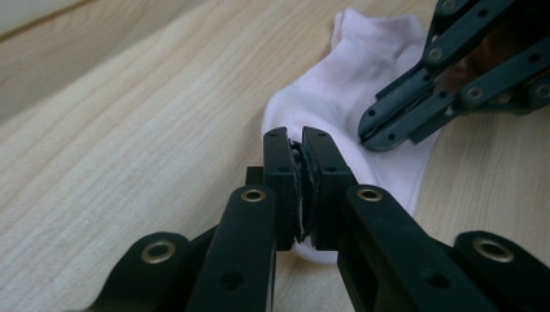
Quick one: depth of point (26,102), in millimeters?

The camera is 123 mm from point (26,102).

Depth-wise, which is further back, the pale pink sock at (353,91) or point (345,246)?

The pale pink sock at (353,91) is further away.

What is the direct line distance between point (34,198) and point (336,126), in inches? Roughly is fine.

Somewhere around 5 in.

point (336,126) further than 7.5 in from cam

no

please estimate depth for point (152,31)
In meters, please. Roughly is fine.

It's roughly 0.16 m from the lens.

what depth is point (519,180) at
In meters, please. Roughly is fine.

About 0.16 m from the camera.

